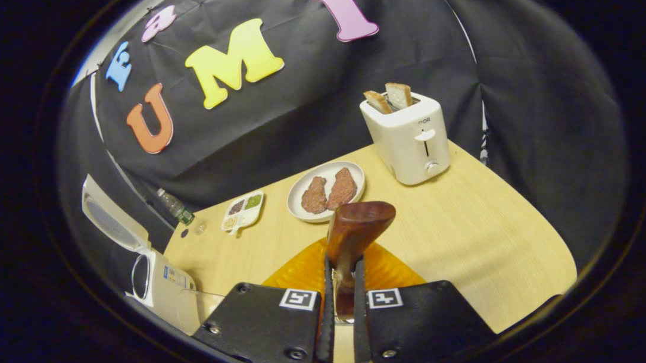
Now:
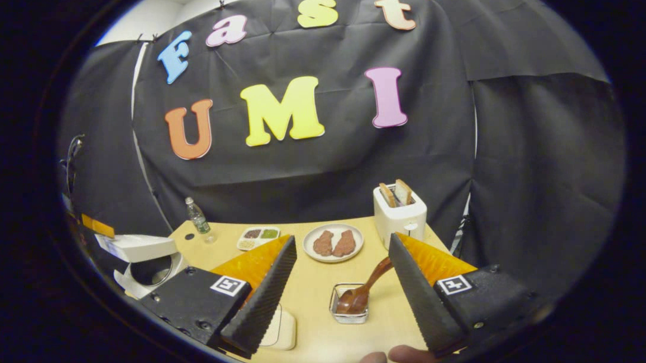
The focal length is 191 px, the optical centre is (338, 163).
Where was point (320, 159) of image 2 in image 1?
[288, 94]
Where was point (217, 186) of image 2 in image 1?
[194, 167]
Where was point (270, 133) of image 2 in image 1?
[225, 86]
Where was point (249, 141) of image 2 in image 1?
[207, 105]
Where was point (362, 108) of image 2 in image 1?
[319, 27]
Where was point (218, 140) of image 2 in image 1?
[178, 117]
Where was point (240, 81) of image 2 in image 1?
[182, 53]
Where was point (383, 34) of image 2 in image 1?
out of view
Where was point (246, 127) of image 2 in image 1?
[199, 91]
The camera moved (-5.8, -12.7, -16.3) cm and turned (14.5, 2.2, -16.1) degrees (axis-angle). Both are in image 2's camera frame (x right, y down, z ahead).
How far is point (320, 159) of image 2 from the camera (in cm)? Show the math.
Match in image 1: (288, 94)
Lens distortion: too large to triangulate
Depth ≈ 80.9 cm
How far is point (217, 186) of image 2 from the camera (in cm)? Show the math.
Match in image 1: (194, 167)
Lens distortion: too large to triangulate
Depth ≈ 78.5 cm
